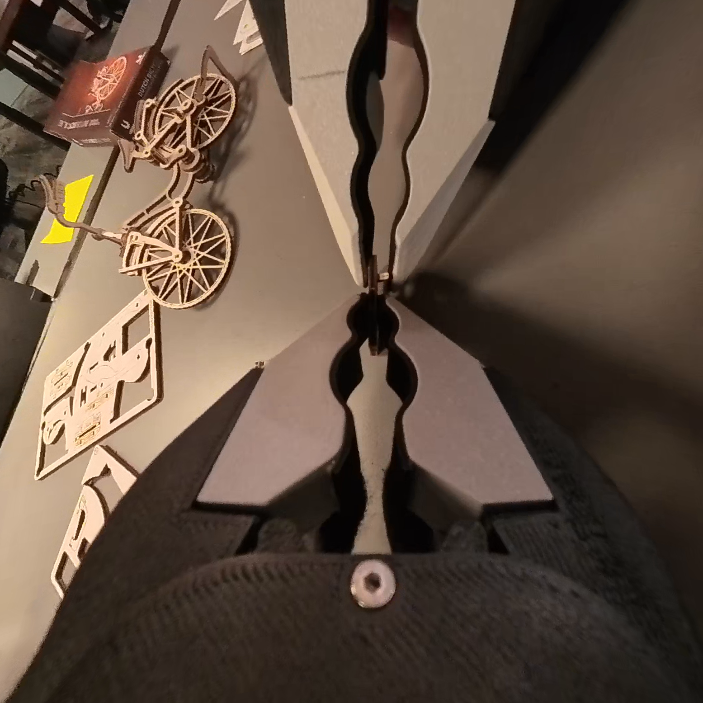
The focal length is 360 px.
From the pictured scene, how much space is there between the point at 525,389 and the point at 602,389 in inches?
0.86

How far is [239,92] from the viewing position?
0.885 ft

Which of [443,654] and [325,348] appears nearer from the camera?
[443,654]

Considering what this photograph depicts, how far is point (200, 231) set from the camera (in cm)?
24.0

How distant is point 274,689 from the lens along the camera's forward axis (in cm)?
4.4

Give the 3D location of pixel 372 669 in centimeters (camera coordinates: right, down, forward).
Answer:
(0.3, 3.7, 4.4)

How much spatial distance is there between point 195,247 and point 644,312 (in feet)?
0.775

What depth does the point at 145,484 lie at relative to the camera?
7.1 cm

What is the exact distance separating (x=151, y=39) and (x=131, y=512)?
1.753 feet

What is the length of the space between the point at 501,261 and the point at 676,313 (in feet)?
0.179

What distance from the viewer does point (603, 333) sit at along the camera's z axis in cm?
10.7

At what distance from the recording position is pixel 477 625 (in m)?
0.047

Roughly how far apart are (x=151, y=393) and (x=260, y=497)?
21.1 cm

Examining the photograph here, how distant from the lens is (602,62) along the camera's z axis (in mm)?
121

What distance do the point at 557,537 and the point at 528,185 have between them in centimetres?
12.2

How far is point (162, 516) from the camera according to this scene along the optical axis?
66mm

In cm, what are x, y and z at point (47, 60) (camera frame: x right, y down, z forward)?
(-299.1, -290.4, 372.2)

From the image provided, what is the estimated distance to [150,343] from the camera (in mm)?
262

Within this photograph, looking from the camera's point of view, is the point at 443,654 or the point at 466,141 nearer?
the point at 443,654

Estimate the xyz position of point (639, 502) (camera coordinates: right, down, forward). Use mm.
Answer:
(79, 41, 95)
